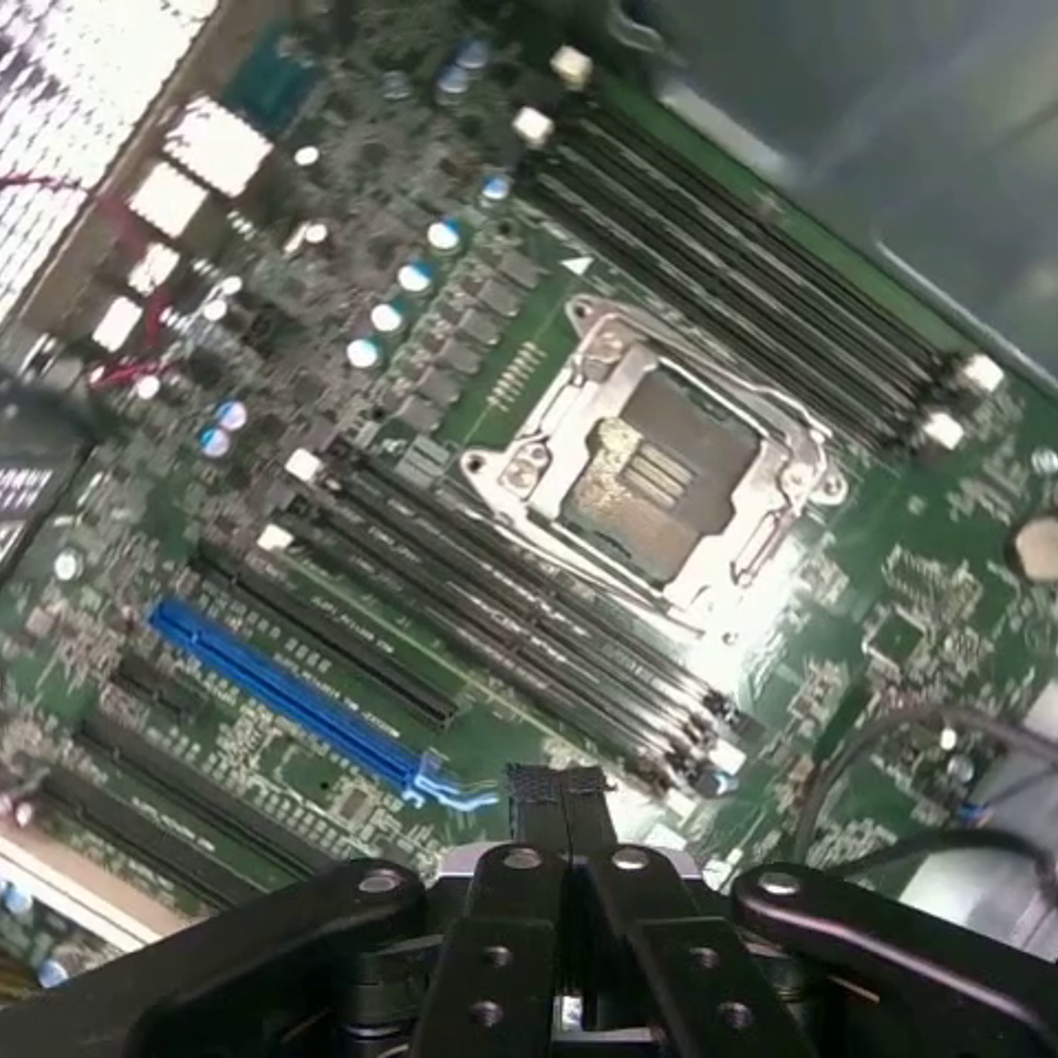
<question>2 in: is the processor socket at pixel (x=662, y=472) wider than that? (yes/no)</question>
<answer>Yes</answer>
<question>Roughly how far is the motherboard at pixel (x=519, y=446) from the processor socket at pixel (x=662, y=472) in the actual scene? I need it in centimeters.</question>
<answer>4.4 cm</answer>
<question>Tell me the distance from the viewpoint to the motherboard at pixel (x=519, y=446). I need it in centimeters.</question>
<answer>25.7 cm</answer>
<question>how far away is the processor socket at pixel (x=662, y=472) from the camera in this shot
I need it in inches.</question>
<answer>10.3 in</answer>
